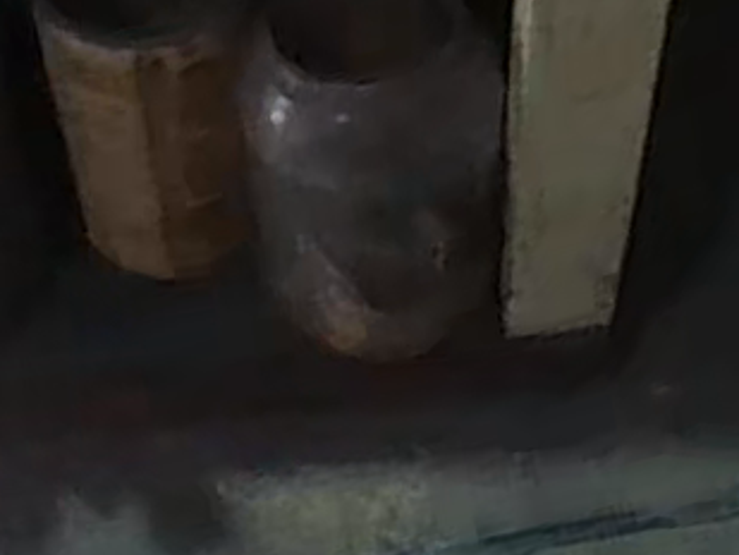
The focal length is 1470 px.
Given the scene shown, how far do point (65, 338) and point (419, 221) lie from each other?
303 mm

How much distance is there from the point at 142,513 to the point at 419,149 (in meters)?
0.34

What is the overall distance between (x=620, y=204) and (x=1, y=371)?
0.43m

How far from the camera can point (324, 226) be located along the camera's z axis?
83.1cm

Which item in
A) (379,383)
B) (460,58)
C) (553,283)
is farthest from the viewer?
(379,383)

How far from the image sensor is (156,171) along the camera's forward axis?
0.85 metres

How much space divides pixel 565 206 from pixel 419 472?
0.23 m

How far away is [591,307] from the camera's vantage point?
907mm

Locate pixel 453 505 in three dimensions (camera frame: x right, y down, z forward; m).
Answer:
(0.054, 0.148, 0.957)

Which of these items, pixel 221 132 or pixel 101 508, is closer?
pixel 221 132

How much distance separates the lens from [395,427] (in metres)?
0.97

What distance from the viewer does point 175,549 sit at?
0.98 m

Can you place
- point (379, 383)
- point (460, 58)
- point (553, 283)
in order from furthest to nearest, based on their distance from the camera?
point (379, 383) → point (553, 283) → point (460, 58)

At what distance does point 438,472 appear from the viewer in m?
0.96

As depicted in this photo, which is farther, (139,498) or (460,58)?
(139,498)

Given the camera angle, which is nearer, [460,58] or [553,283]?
[460,58]

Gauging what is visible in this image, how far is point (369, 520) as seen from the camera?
37.70 inches

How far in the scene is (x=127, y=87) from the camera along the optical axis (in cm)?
79.9

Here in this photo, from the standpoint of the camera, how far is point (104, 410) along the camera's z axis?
1.00 metres

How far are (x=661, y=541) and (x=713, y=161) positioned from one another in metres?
0.52

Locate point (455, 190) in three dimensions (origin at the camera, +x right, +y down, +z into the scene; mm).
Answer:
(48, -49, 825)

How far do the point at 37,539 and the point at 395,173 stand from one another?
0.37 m

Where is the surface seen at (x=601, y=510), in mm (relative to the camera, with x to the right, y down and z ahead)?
(148, 149, 945)
